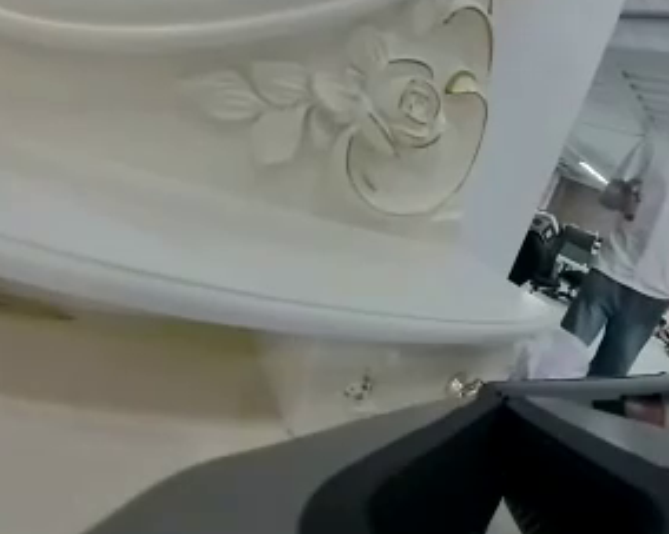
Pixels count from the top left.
How much extra distance from the camera does pixel x=552, y=1 have compared with pixel x=361, y=306?
Roughly 10.7 centimetres.
Which has the lower depth value, pixel x=330, y=422 or pixel x=366, y=335?
The nearer one is pixel x=366, y=335.
From where the camera is, is pixel x=469, y=114 the more distant one compared to pixel x=658, y=67? Yes or no?
No
How far is pixel x=234, y=191 from where the picture was taken?
24.1 centimetres, roughly.
I'm wondering how far pixel x=658, y=67 is from pixel x=469, y=114.
Best guess: 293.5 centimetres.
